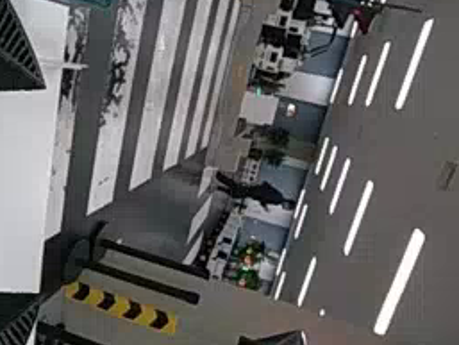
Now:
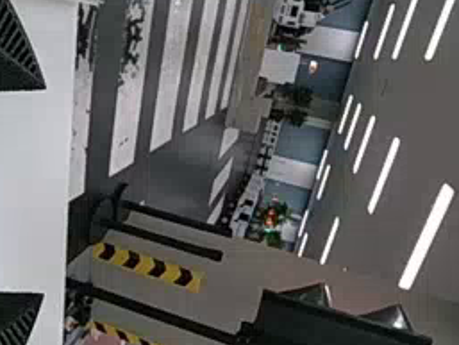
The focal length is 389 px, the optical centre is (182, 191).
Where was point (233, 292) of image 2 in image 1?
[209, 336]
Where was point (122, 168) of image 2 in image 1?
[100, 207]
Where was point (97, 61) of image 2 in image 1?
[79, 103]
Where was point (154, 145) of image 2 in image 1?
[134, 184]
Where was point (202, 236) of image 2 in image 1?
[178, 277]
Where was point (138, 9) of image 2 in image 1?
[123, 53]
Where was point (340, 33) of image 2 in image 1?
[316, 78]
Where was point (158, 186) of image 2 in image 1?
[136, 224]
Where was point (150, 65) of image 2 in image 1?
[133, 106]
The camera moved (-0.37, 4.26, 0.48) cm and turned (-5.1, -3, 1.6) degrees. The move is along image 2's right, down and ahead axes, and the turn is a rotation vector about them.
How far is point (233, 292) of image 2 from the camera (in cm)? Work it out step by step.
In image 1: (209, 336)
Lens distortion: small
With the camera's turn undone = (209, 336) rotated by (5.1, 3, -1.6) degrees = (232, 297)
Parallax in y = 297 - 292 = 5 px, too small to triangulate
Estimated depth: about 254.8 cm
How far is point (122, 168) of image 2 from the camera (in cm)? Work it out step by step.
In image 1: (100, 207)
Lens distortion: small
With the camera's turn undone = (100, 207) rotated by (5.1, 3, -1.6) degrees = (121, 174)
Parallax in y = 174 - 168 = 6 px, too small to triangulate
Estimated depth: about 285.9 cm
